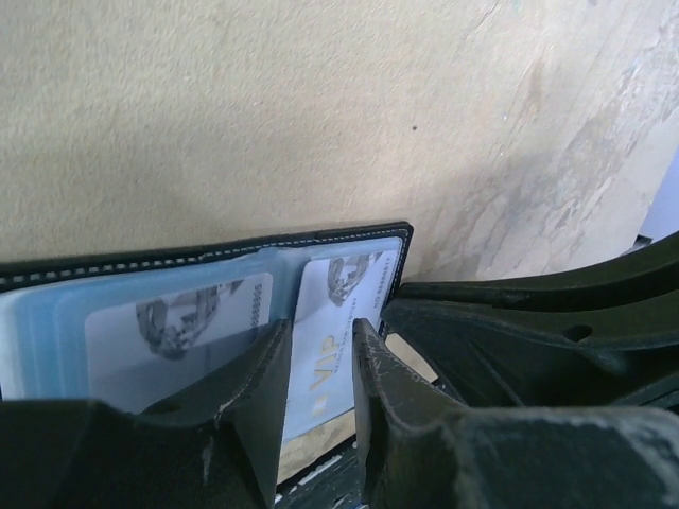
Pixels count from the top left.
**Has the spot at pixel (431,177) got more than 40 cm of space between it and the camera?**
nope

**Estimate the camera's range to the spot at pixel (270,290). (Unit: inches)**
Depth: 5.5 in.

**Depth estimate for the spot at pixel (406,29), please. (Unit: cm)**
Estimated at 14.3 cm.

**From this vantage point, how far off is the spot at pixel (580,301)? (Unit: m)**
Roughly 0.158 m.

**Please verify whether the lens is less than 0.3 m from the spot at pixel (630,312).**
yep

